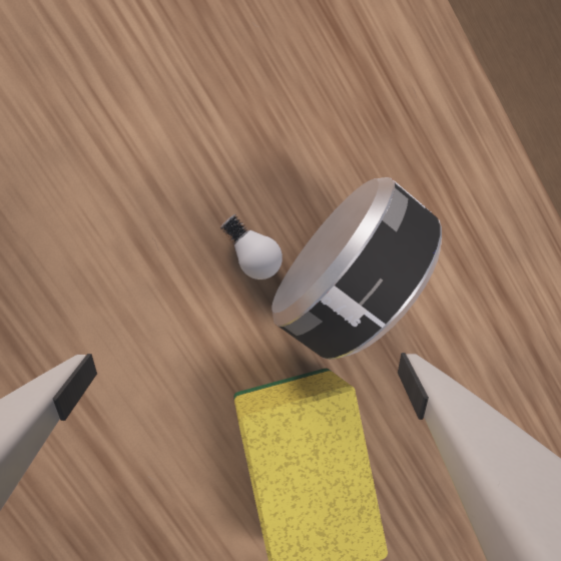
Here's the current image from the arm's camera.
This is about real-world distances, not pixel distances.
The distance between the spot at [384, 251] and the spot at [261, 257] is 7.1 cm.
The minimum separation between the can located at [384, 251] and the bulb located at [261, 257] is 0.6 cm.
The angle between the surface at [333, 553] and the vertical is 90°.
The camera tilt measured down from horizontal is 79°.
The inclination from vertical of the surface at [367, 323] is 59°.
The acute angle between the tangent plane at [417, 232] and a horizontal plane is 23°.
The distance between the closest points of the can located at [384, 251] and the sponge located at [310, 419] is 1.9 cm.
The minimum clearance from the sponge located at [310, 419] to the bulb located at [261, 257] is 6.0 cm.
